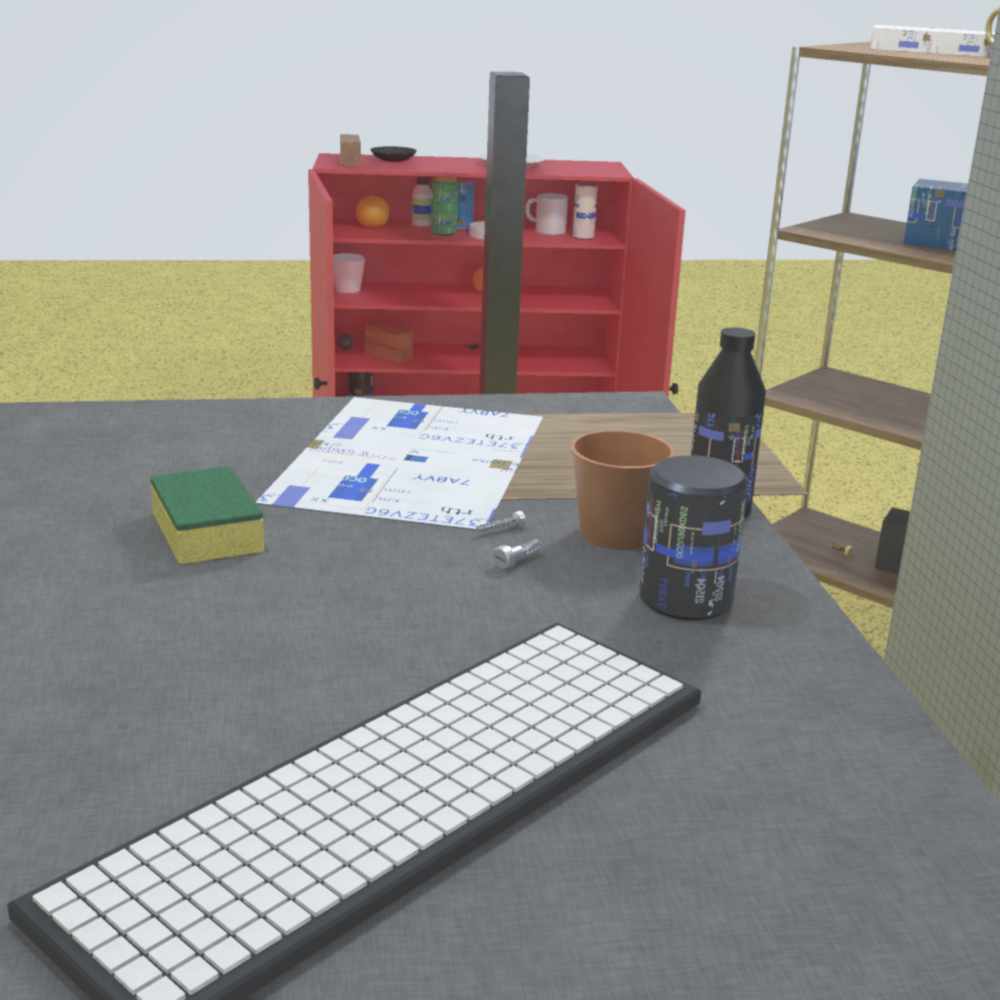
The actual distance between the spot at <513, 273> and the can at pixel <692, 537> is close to 1964 millimetres.
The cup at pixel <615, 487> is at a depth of 1087 millimetres.
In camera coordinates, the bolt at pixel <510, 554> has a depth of 1070 millimetres.
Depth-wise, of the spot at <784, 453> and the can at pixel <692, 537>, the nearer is the can at pixel <692, 537>.
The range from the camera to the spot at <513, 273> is 2868 millimetres.
